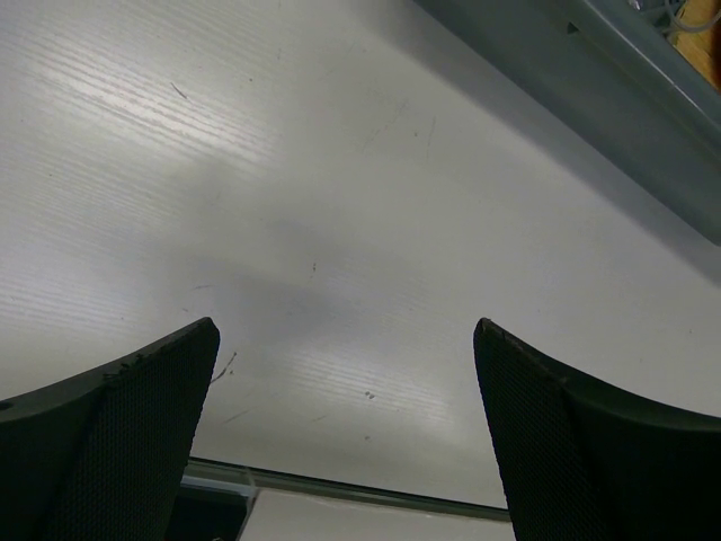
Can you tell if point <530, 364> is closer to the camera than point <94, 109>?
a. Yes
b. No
a.
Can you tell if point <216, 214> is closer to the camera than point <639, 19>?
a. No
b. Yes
a.
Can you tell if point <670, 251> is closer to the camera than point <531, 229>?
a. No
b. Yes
a.
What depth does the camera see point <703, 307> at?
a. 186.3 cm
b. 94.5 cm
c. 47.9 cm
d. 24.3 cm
c.
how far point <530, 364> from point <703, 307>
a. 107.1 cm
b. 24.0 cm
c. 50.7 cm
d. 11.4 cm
c.
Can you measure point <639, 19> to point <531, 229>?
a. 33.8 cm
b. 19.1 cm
b.
